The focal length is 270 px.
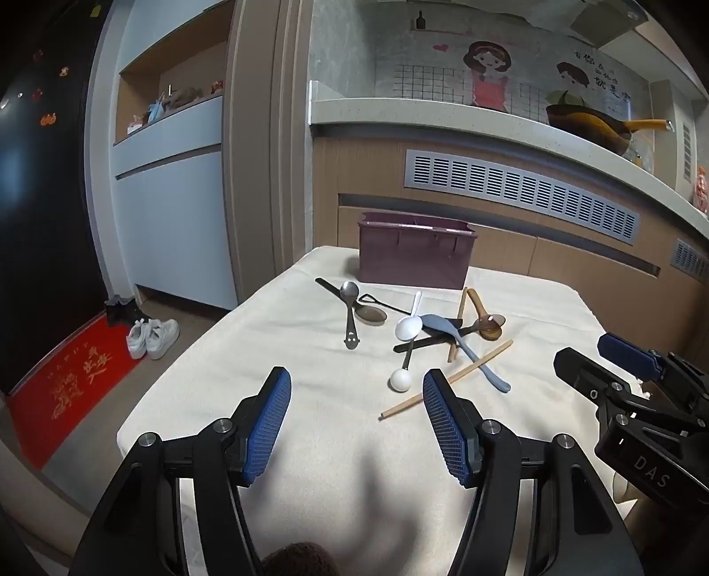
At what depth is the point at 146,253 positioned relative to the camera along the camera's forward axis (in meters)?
1.07

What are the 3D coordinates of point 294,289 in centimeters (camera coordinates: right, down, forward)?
(-9.3, -1.5, 40.7)

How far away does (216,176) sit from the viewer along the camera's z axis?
769 mm

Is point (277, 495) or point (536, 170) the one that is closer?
point (277, 495)

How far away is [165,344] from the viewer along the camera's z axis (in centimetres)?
94.8

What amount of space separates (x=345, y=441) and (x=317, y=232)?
1.643 feet

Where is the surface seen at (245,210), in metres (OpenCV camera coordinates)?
(-0.222, -0.179, 0.496)

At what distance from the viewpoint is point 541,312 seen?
0.38 m

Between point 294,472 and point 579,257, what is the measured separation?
65.5 cm

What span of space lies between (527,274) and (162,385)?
65.9 cm

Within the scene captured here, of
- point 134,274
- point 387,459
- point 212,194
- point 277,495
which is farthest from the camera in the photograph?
point 134,274

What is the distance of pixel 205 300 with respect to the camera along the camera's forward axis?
3.512ft

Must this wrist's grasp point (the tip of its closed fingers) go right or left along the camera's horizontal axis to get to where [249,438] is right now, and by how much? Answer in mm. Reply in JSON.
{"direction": "left", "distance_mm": 32}

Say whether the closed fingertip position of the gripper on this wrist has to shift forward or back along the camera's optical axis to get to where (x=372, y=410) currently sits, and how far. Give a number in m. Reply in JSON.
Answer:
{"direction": "forward", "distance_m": 0.092}

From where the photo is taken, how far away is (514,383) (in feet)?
0.81

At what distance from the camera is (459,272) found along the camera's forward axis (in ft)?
1.38

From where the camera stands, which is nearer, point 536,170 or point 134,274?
point 536,170

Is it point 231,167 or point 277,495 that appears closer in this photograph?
point 277,495

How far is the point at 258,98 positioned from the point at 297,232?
0.28 m

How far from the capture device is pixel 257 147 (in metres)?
0.43

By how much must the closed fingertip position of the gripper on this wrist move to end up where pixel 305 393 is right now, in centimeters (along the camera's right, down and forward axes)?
(-4.5, 5.0, 10.4)

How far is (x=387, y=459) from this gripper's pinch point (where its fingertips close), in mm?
101

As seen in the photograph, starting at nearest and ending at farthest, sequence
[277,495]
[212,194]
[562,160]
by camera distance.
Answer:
[277,495] < [562,160] < [212,194]

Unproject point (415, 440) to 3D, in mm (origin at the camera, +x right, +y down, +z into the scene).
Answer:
(48, 113, 195)

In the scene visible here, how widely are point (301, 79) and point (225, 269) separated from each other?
75.7cm

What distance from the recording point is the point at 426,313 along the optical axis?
14.46 inches

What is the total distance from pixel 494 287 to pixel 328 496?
1.426ft
